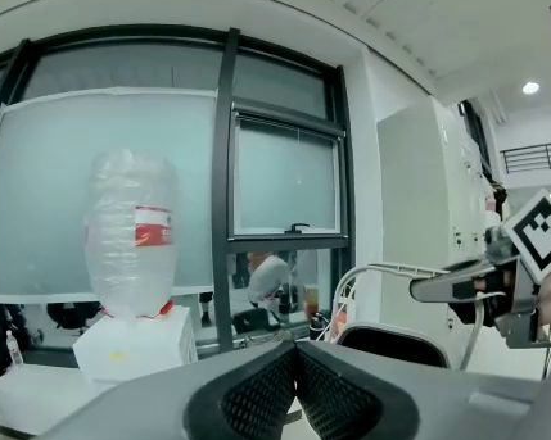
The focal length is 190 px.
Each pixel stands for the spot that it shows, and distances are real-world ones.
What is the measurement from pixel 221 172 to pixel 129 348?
2.949 ft

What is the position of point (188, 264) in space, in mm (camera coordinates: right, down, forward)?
(-490, 240, 1022)

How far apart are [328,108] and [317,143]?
1.427ft

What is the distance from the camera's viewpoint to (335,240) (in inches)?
52.48

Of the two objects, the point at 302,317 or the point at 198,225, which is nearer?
the point at 198,225

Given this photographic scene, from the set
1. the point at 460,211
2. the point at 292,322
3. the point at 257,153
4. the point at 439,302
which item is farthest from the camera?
the point at 292,322

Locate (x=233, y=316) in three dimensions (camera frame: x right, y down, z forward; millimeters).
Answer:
(-304, 656, 1224)

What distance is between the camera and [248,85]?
4.243ft

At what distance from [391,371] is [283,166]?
1.309 metres

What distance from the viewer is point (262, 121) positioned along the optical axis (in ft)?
4.032

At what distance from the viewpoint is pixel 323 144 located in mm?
1436

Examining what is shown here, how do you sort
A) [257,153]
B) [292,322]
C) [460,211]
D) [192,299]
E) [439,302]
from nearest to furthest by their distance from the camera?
[439,302] → [460,211] → [192,299] → [257,153] → [292,322]

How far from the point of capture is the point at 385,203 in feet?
3.639

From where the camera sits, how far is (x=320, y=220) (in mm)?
1364

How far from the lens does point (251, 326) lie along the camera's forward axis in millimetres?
1265

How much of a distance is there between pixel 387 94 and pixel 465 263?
5.561ft

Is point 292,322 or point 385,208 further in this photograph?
point 292,322

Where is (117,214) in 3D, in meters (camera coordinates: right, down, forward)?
(-0.383, -0.023, 0.410)

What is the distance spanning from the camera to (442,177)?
0.773 meters

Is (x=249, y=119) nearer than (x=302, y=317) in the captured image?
Yes

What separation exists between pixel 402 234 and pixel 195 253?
3.890ft

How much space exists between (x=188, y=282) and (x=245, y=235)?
1.400 ft

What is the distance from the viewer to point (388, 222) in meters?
1.080
